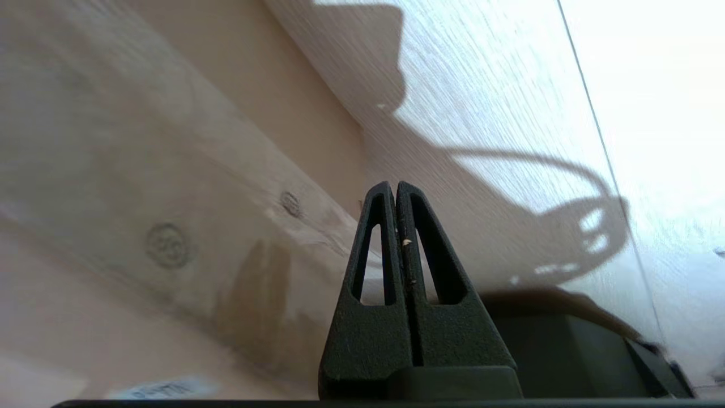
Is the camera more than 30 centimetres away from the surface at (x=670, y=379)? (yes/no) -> yes
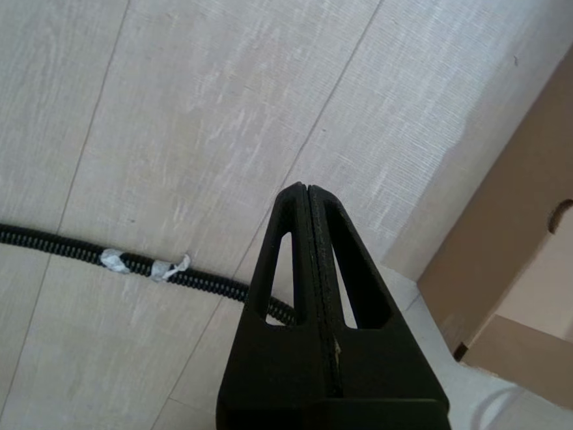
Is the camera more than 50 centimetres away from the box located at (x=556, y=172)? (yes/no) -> no
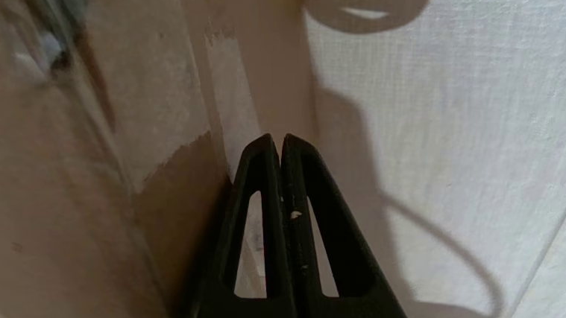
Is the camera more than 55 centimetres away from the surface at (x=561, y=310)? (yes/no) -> no
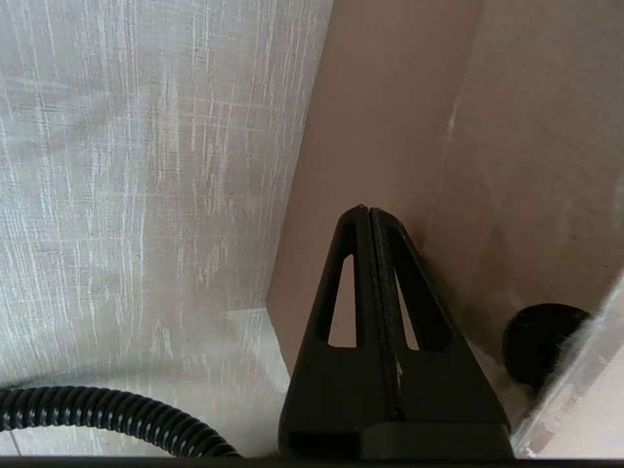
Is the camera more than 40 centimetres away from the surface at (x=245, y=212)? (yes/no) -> no
